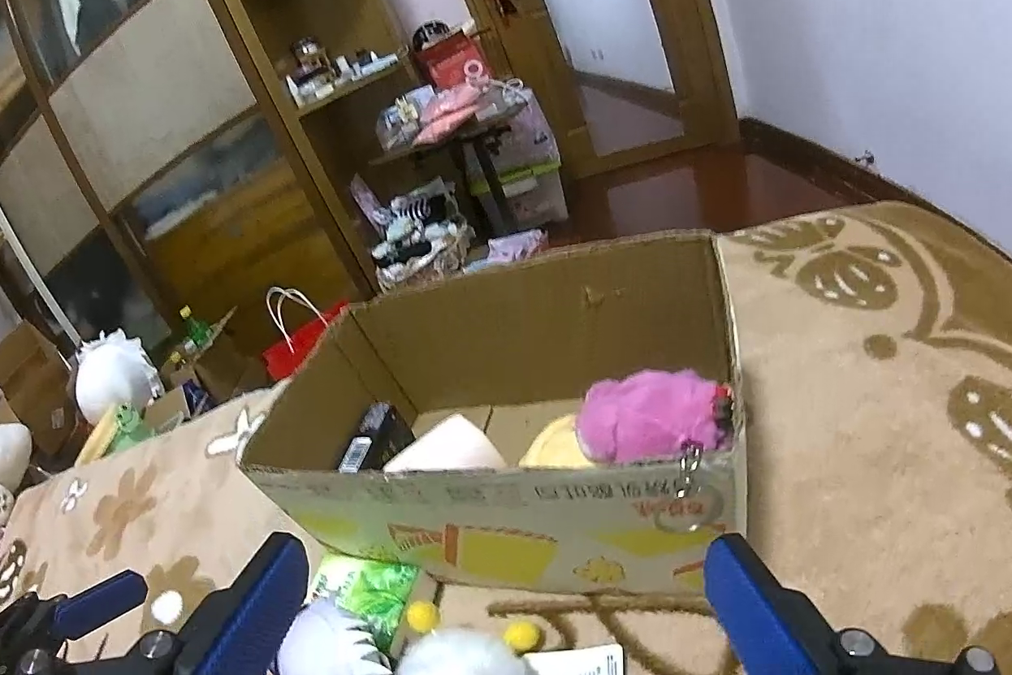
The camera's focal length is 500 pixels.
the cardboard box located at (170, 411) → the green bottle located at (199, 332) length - 11.2 in
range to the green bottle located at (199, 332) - 45.8 in
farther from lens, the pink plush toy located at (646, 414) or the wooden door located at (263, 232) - the wooden door
